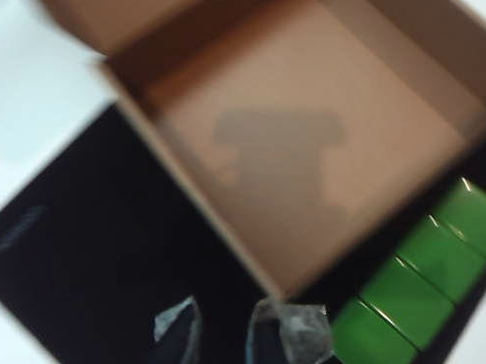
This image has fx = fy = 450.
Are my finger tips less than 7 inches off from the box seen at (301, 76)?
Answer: No.
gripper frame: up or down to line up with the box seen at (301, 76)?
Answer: Down.
